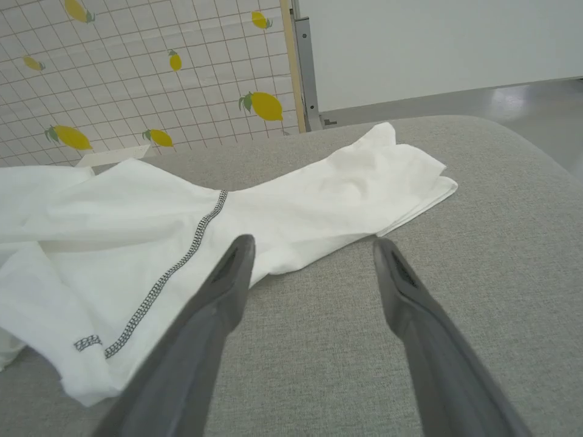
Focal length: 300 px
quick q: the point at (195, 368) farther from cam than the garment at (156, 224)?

no

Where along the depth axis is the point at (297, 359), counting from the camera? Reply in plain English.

18.8cm, roughly.

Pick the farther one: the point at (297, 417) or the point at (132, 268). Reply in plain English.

The point at (132, 268) sits farther back.

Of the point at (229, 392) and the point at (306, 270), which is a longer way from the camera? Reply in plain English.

That would be the point at (306, 270).

